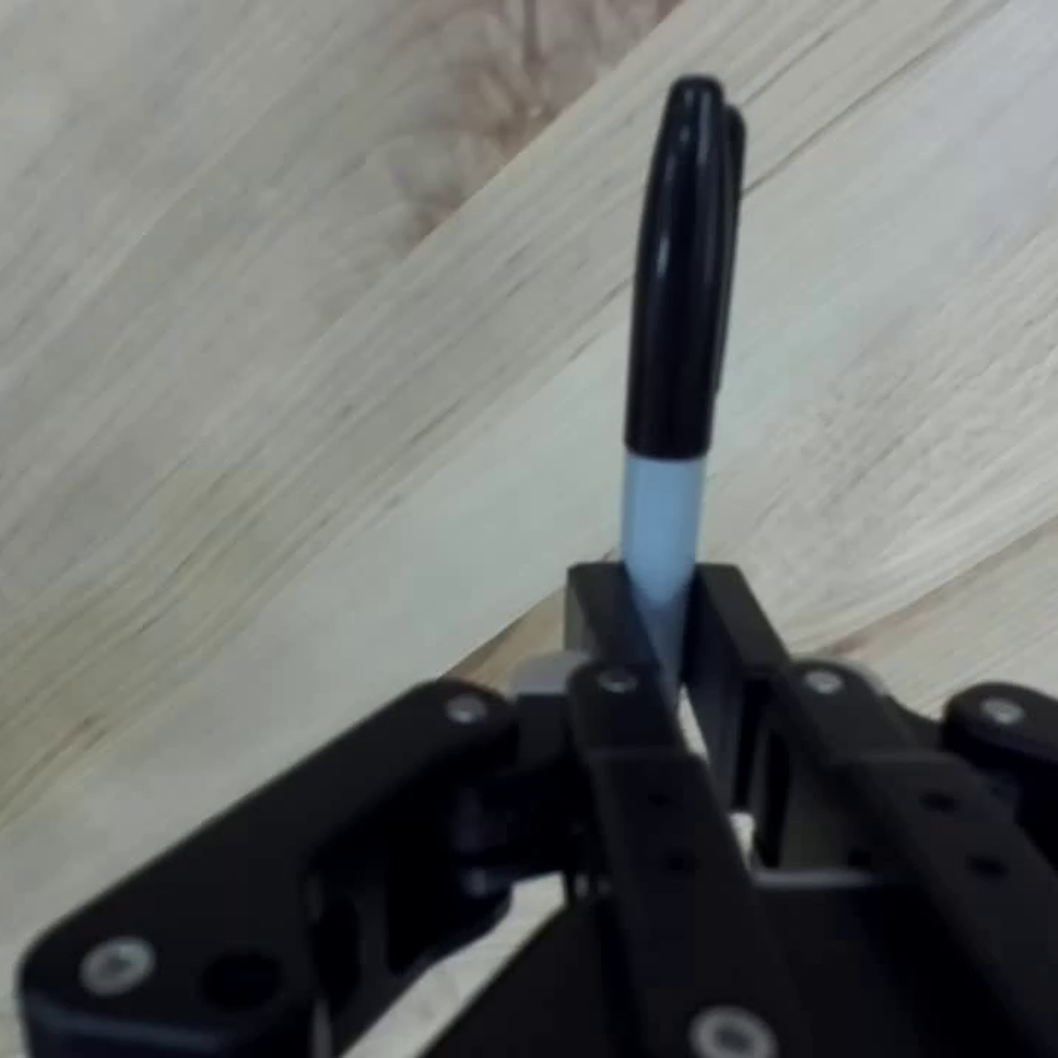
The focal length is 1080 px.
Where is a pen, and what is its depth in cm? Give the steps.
Pixel: (691, 200)
Edge pixels: (628, 385), (714, 394)
Apparent size = √((714 − 628)² + (394 − 385)²) = 86 px
True size ≈ 1.1 cm
Distance from the camera = focal length × true size ÷ apparent size = 1080 × 1.1 ÷ 86 = 13.8 cm
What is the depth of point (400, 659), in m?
0.28
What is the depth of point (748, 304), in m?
0.24
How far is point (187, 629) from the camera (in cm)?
28.6
